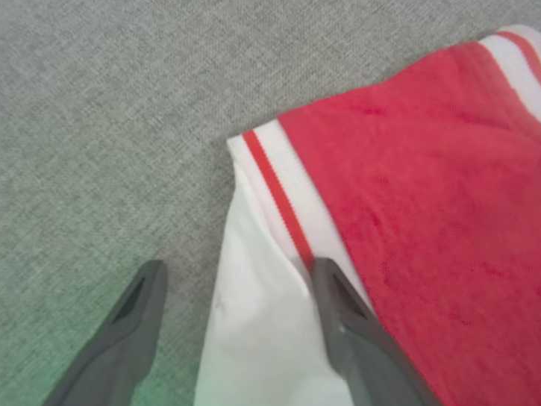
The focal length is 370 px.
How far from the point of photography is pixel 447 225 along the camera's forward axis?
11.1cm

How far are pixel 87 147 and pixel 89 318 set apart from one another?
56 mm

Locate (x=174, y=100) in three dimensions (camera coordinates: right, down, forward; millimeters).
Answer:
(-33, -35, 127)

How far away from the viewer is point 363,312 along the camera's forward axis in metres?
0.08

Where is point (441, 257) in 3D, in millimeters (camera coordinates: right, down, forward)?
(50, 16, 108)

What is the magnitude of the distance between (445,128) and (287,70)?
0.06 m

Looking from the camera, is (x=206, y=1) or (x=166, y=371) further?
(x=206, y=1)

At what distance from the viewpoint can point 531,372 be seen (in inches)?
3.81

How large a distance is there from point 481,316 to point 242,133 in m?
0.09

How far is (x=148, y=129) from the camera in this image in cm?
12.4

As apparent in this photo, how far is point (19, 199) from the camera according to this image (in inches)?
4.48

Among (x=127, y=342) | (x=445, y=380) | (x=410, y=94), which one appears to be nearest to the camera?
(x=127, y=342)

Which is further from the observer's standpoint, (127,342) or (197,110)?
(197,110)

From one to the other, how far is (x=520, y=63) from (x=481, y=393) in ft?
0.34

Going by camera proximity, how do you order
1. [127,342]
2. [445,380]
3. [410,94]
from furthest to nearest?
[410,94] → [445,380] → [127,342]

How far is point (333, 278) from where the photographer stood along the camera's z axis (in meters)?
0.10

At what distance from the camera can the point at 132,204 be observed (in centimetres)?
11.7

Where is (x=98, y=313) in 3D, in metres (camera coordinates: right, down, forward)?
(-0.053, 0.034, 0.107)

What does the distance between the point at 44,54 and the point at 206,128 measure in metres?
0.07

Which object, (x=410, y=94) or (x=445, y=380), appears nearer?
(x=445, y=380)

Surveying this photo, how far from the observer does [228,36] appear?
13.4cm

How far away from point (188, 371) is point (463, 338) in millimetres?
79

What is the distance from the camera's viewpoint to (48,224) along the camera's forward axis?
0.11 metres
